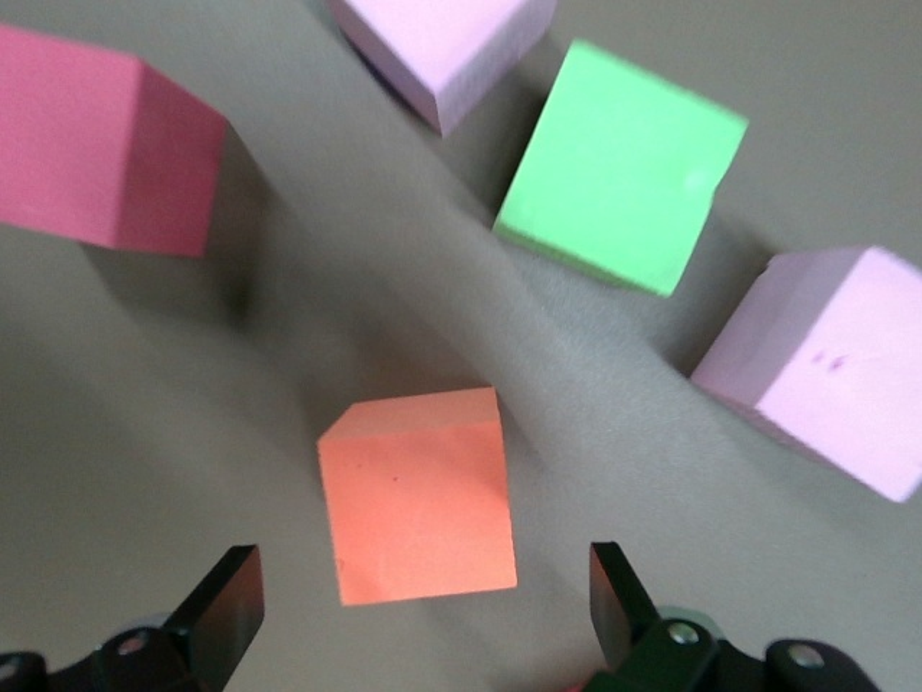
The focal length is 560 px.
Operator: Down or up in the picture: which way must the orange block at pixel [411, 464] go to end up at the green block at pixel [628, 154]?
Robot: up
Operator: In the frame, is the pink cube at pixel [440, 51] to the right or to the left of the green block at pixel [628, 154]?
Robot: left
Operator: right or left: where does the green block at pixel [628, 154] have to go to get to the pink block at pixel [110, 152]?
Robot: left
